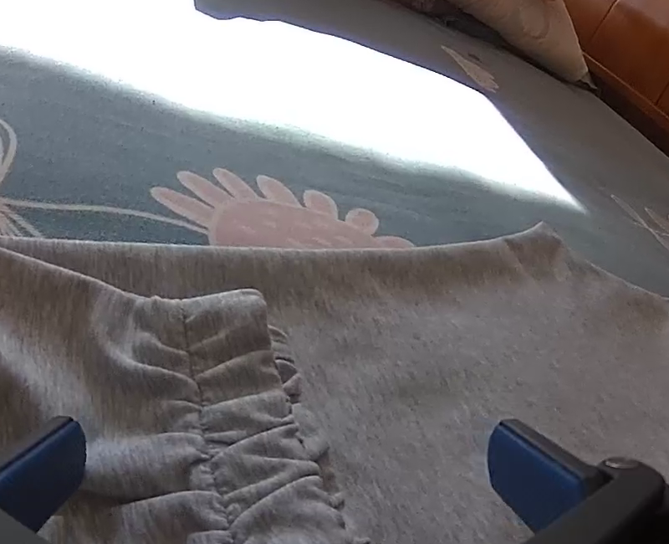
Depth ordering question: pixel (458,536) in front of pixel (547,20) relative to the camera? Answer yes or no.

Yes.

Quick one: depth of pixel (0,207)? Give it in centimeters.

21.7cm.

Please compute the straight-line distance between pixel (458,536) and pixel (0,207). Give it in centimeters.

20.8cm.

